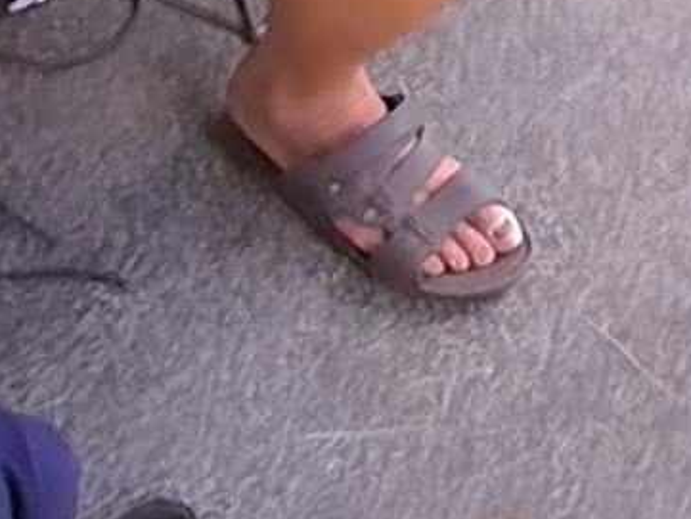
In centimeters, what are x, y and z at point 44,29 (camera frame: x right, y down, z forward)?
(-27.9, -21.4, 110.1)

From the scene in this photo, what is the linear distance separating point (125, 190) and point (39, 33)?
0.209m

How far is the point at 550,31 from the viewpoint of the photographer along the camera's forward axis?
102.4 centimetres

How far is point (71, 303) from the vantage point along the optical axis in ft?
3.137

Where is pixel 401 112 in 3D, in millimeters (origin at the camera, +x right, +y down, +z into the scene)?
(43, -113, 910)

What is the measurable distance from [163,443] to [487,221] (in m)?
0.290

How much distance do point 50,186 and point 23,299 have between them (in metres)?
0.105

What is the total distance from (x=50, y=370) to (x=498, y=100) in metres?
0.421

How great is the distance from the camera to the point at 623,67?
3.276 ft

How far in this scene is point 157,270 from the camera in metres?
0.959

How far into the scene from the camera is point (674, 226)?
92.4 cm

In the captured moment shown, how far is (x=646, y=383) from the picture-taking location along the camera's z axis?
867 mm

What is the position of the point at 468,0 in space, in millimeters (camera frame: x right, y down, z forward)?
(109, -229, 1043)

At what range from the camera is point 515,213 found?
90.9cm

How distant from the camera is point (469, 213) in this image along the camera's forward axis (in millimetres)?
901

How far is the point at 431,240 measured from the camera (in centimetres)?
90.2

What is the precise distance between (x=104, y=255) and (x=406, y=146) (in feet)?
0.863

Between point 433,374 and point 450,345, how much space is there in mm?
26
